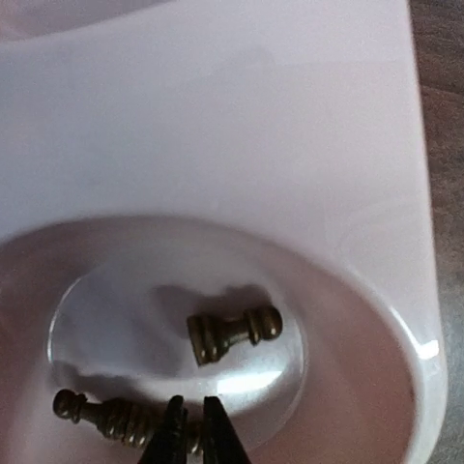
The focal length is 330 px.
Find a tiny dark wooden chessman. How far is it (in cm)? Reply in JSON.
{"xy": [213, 333], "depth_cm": 9.1}
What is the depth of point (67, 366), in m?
0.10
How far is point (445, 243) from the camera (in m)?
0.09
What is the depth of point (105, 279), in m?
0.10
